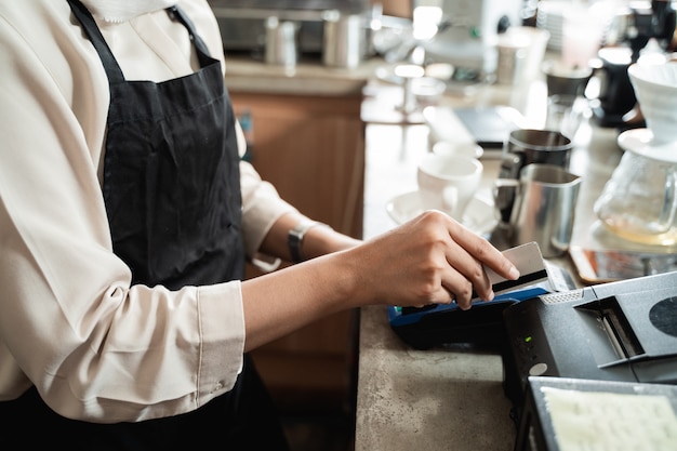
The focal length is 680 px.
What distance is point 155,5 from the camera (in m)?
0.86

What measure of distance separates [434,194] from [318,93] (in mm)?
1050

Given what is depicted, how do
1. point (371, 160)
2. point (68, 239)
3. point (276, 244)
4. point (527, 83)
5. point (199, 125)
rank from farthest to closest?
point (527, 83) → point (371, 160) → point (276, 244) → point (199, 125) → point (68, 239)

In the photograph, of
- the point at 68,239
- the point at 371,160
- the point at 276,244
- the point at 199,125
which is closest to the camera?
the point at 68,239

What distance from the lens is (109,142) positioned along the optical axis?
79 cm

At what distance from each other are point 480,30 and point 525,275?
1.28m

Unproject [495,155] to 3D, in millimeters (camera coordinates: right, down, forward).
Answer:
(333, -149, 1443)

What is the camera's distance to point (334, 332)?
6.98 ft

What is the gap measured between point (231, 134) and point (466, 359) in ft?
1.61

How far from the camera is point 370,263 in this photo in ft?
2.59

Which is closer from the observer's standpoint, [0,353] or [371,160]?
[0,353]

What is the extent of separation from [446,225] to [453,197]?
0.23m

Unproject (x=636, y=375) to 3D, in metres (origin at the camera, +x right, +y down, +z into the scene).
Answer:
(0.28, 0.14, 0.63)

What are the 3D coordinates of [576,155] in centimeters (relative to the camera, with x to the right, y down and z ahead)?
(52, -15, 147)

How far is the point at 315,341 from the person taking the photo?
2.16 meters

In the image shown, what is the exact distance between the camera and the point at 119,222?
32.4 inches

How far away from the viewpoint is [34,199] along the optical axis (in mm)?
659

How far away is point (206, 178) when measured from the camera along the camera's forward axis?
37.1 inches

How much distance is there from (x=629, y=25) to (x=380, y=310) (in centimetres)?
113

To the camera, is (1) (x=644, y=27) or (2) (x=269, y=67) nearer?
(1) (x=644, y=27)

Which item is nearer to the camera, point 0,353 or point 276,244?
point 0,353

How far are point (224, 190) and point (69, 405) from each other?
40cm

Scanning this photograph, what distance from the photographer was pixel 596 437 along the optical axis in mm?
525
